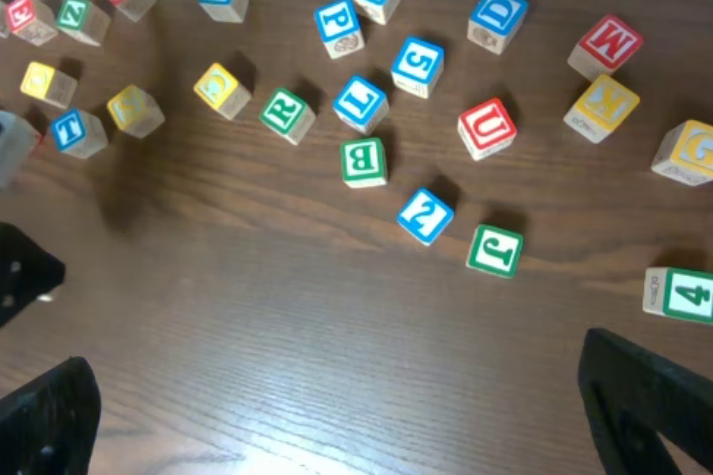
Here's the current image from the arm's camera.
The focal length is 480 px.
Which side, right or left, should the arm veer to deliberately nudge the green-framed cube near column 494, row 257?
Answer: right
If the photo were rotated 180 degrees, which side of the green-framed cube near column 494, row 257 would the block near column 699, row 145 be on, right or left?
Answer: left
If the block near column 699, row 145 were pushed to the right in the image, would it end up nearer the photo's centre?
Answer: no
